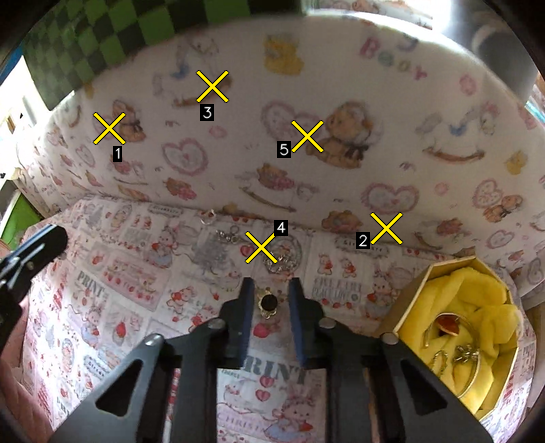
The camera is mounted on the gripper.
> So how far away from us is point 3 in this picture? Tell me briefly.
Looks like 77 mm.
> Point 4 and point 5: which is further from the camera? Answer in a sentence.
Point 4 sits farther back.
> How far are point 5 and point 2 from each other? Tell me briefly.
89 mm
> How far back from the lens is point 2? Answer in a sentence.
It's roughly 134 mm from the lens.
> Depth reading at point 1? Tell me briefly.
About 105 mm.
